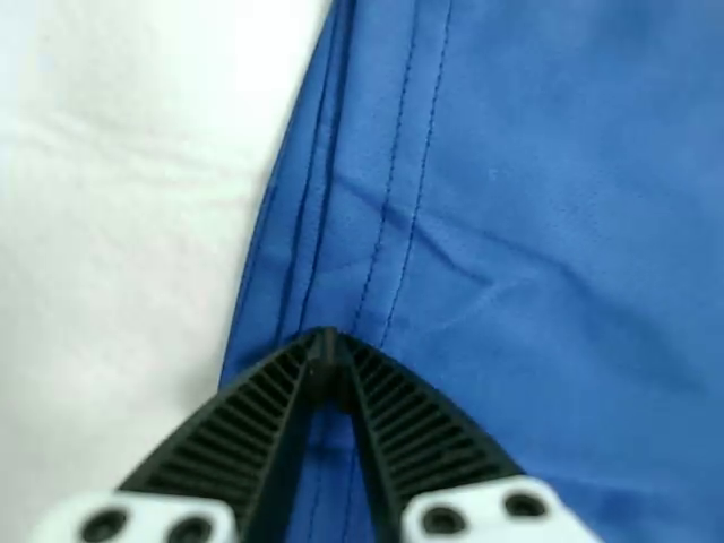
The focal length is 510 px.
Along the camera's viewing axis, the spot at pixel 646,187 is 14 centimetres out.
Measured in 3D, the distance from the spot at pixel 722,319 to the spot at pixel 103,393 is 17 centimetres.
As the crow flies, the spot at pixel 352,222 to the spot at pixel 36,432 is 11 centimetres.
